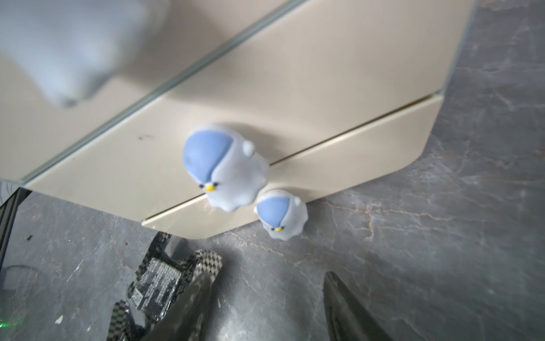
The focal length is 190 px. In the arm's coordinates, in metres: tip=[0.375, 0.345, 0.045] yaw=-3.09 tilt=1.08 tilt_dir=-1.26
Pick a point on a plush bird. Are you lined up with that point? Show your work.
Plush bird: pixel (226, 167)
Spot straight below the gripper: (289, 282)
Error right in the image ≈ 0.008 m (measured in the arm's xy plane; from this camera angle, the point appears left of the landing spot)
Error up in the image ≈ 0.029 m
Image right, in the arm's axes = (cos(yaw), sin(yaw)) = (cos(-3.09), sin(-3.09)) = (-0.999, -0.052)
Image up, in the arm's axes = (-sin(yaw), cos(yaw)) = (0.052, -0.999)
Move = error right × image right + error up × image up = 0.008 × (-0.999, -0.052) + 0.029 × (0.052, -0.999) = (-0.006, -0.029) m
New position = tip + move = (0.375, 0.345) + (-0.006, -0.029) = (0.369, 0.316) m
Length of the move = √((-0.006)² + (-0.029)²) = 0.030 m
Lined up (within 0.02 m)? 0.030 ≥ 0.02, so no
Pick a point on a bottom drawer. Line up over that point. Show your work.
Bottom drawer: pixel (379, 147)
Spot straight below the gripper: (289, 282)
Error right in the image ≈ 0.064 m
Error up in the image ≈ 0.053 m
Image right, in the arm's axes = (cos(yaw), sin(yaw)) = (cos(-3.09), sin(-3.09)) = (-0.999, -0.052)
Image up, in the arm's axes = (-sin(yaw), cos(yaw)) = (0.052, -0.999)
Move = error right × image right + error up × image up = 0.064 × (-0.999, -0.052) + 0.053 × (0.052, -0.999) = (-0.061, -0.056) m
New position = tip + move = (0.375, 0.345) + (-0.061, -0.056) = (0.314, 0.289) m
Length of the move = √((-0.061)² + (-0.056)²) = 0.083 m
Already lined up (within 0.02 m)? 0.083 ≥ 0.02, so no
